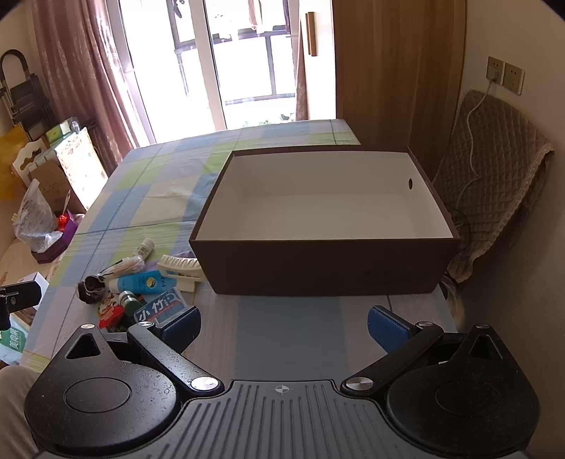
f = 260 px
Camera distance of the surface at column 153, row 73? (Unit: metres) 1.706 metres
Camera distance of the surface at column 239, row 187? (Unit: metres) 0.529 metres
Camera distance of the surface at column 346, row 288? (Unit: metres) 0.362 metres
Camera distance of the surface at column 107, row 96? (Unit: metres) 1.259 metres
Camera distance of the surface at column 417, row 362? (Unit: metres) 0.067 metres
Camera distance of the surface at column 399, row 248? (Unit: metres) 0.297 metres
